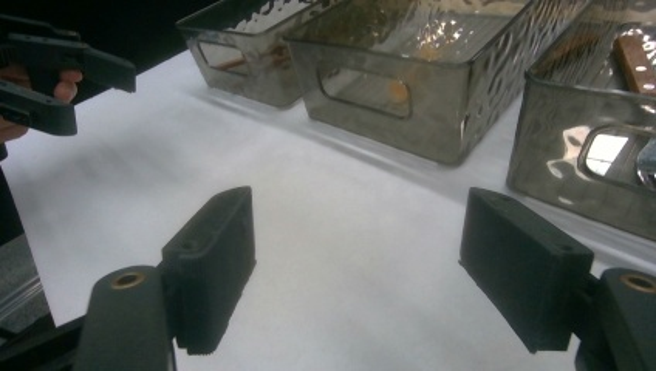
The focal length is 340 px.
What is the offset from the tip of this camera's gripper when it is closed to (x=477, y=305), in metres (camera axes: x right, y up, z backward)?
(0.065, -0.053, -0.053)

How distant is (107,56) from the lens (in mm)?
268

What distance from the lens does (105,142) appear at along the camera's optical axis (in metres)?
0.365

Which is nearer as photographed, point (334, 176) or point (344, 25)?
point (334, 176)

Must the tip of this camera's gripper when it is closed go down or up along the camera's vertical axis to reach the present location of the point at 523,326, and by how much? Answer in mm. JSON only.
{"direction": "down", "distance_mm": 25}

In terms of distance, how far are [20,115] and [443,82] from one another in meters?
0.255

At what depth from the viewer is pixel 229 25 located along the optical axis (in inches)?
16.34

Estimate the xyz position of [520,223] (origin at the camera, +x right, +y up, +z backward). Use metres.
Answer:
(0.044, -0.009, -0.076)

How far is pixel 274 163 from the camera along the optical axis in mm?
280

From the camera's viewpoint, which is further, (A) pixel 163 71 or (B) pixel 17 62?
(A) pixel 163 71

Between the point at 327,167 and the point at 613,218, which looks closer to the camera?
the point at 613,218

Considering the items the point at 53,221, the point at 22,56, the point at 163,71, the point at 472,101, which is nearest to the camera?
the point at 472,101

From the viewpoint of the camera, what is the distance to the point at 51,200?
308mm

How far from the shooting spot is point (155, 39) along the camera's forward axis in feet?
1.748

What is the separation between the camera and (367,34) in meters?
0.341

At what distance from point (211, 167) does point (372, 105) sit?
0.483 feet

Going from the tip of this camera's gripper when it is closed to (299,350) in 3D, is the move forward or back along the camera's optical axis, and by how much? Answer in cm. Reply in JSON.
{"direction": "forward", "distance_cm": 5.5}

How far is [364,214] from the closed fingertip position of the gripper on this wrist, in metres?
0.110

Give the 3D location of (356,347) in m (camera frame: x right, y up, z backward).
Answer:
(0.014, -0.079, -0.163)

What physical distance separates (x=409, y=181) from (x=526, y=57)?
0.132 m

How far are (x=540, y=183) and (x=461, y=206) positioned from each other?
44 mm

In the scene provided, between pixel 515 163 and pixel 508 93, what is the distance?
0.083 meters

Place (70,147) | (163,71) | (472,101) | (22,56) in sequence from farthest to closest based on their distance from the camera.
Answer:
(163,71) > (70,147) > (22,56) > (472,101)

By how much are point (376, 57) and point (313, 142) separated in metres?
0.098

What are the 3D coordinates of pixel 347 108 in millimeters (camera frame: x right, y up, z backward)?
(16, 60, -265)

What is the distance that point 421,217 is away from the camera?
21.0 cm

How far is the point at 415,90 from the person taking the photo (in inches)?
8.17
